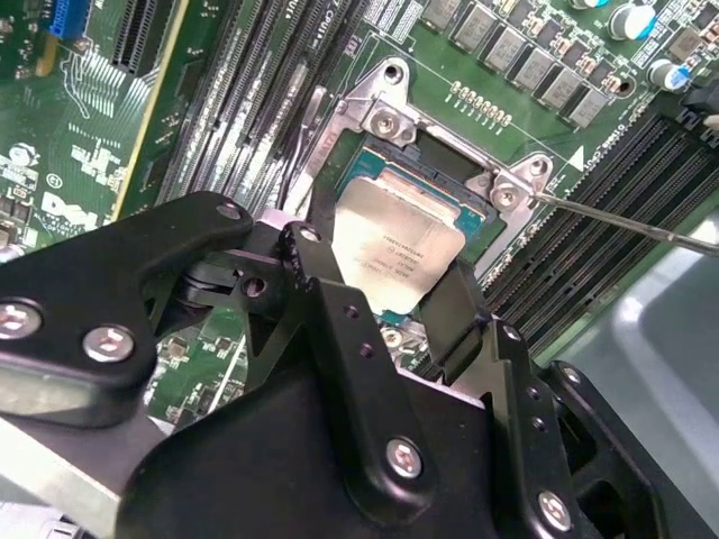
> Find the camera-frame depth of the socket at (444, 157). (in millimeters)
143 mm
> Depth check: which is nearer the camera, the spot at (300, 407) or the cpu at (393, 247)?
the spot at (300, 407)
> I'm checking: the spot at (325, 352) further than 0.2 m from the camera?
no
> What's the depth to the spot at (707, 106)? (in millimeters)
118 mm
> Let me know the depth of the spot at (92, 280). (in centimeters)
7.1 cm
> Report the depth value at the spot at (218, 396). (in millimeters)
207 mm
